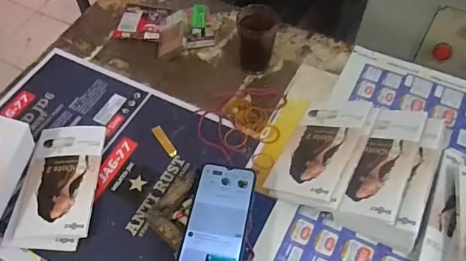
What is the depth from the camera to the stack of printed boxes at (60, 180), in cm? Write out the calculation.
Edge pixels: (65, 126), (43, 249)
Actual size across the line of sight ≈ 17.8 cm
Size in the image = √((65 - 43)² + (249 - 126)²) = 125 px
Focal length ≈ 420 px
Depth = focal length × actual size / size in the image = 420 × 17.8 / 125 = 59.8 cm
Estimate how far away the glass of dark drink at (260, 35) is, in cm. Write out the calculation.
Edge pixels: (258, 4), (254, 74)
Actual size across the line of sight ≈ 11.4 cm
Size in the image = √((258 - 254)² + (74 - 4)²) = 70 px
Depth = focal length × actual size / size in the image = 420 × 11.4 / 70 = 68.4 cm
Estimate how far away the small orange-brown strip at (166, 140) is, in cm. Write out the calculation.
Edge pixels: (154, 126), (175, 157)
Actual size across the line of sight ≈ 5.7 cm
Size in the image = √((175 - 154)² + (157 - 126)²) = 37 px
Depth = focal length × actual size / size in the image = 420 × 5.7 / 37 = 64.7 cm
